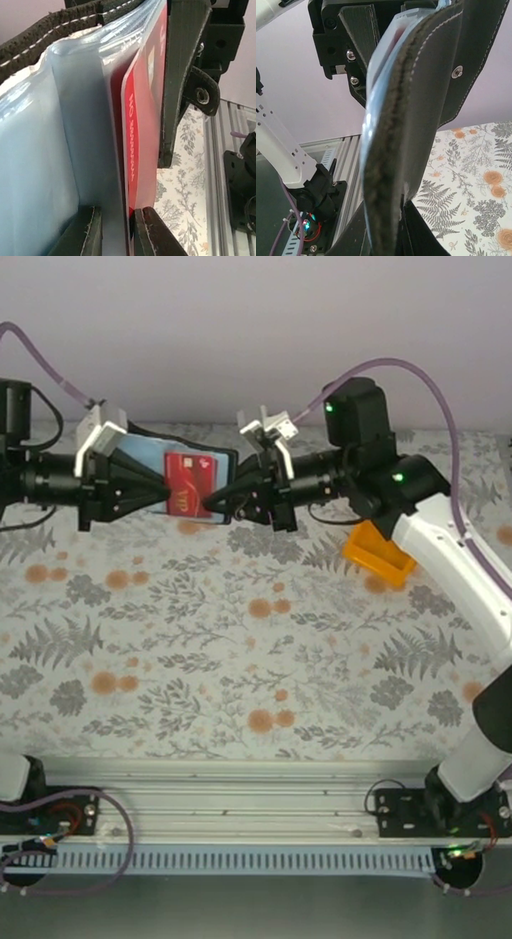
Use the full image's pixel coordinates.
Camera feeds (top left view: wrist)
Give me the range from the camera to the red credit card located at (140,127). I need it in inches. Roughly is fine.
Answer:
Estimated at 4 inches.
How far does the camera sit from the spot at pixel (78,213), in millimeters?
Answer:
86 millimeters or so.
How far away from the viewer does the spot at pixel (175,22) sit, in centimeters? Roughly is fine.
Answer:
I'd say 15 centimeters.
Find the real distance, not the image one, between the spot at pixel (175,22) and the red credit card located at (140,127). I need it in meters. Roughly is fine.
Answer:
Estimated: 0.07 meters.
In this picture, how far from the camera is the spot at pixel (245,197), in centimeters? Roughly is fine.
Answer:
It's about 63 centimeters away.
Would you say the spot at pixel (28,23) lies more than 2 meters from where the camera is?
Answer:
no
